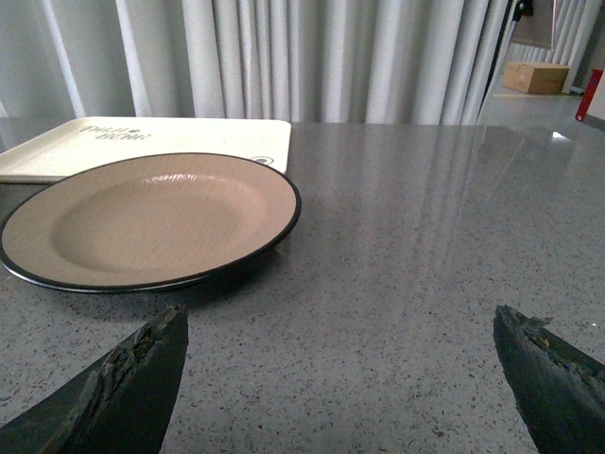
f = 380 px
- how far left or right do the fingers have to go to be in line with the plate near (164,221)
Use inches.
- For the plate near (164,221): 5.1 inches to the left.
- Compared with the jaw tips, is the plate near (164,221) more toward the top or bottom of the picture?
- The plate near (164,221) is closer to the top edge than the jaw tips.
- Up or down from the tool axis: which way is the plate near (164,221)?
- In the gripper's own frame, pointing straight at the plate near (164,221) requires the gripper to move down.
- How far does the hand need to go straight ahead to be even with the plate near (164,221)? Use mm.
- Still 216 millimetres.
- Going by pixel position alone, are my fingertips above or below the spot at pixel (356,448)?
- In the image, the fingertips are above the spot at pixel (356,448).
